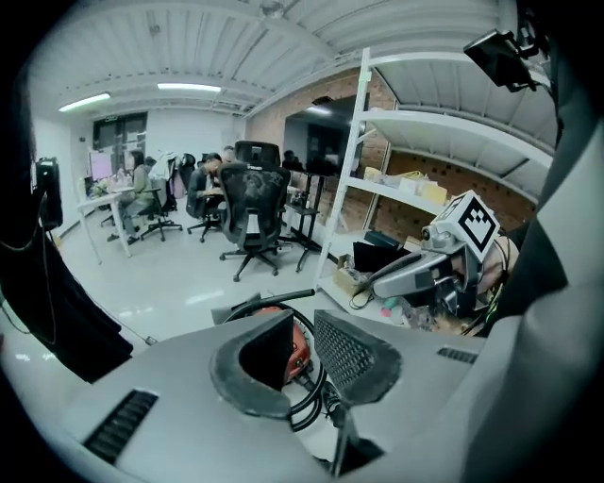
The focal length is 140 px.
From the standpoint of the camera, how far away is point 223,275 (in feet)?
4.306

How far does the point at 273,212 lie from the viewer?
4.025 feet

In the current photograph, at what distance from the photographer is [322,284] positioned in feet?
4.133

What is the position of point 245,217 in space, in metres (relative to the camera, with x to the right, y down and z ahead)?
(-0.464, -0.177, 1.101)

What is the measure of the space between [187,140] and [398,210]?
5368 millimetres

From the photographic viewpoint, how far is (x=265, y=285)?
4.351 feet

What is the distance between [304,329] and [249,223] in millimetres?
870

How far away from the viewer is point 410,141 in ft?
2.620

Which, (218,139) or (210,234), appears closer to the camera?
(210,234)

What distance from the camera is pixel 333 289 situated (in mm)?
1204

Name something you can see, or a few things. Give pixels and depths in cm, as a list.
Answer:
- vacuum cleaner (300, 348): 49.0 cm

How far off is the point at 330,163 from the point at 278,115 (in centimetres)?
237.9

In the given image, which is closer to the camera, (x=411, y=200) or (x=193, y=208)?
(x=411, y=200)

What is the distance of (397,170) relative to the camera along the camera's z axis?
44.57 inches

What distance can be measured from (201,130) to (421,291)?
5504mm

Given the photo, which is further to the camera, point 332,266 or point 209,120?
point 209,120

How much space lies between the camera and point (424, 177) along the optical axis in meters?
0.777

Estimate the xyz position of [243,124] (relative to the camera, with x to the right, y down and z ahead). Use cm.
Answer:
(-199.6, -383.1, 376.9)
